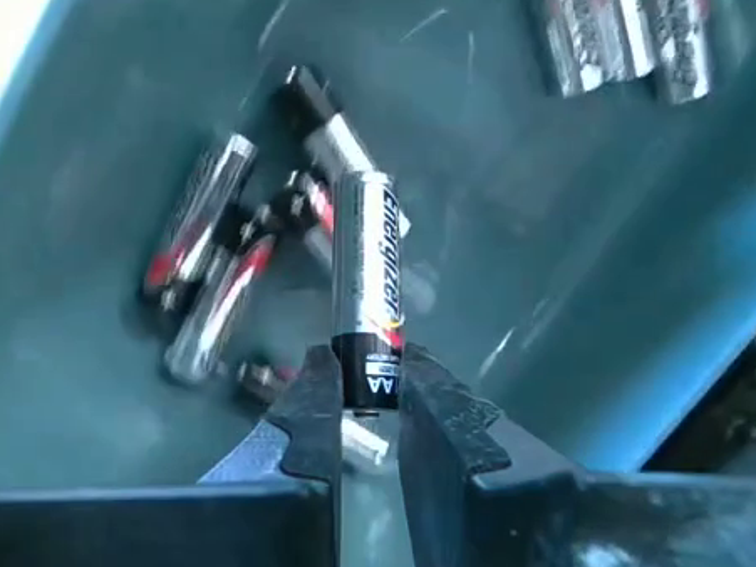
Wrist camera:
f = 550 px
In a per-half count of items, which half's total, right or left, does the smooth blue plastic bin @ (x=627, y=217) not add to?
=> left
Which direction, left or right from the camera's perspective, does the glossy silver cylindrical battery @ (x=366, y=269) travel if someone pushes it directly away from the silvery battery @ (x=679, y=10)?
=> left
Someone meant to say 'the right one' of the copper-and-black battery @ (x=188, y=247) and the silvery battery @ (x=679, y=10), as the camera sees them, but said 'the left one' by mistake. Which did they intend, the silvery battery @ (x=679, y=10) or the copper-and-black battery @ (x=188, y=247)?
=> the silvery battery
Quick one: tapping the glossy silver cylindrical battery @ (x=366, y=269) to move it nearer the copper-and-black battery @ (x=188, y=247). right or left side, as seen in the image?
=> right
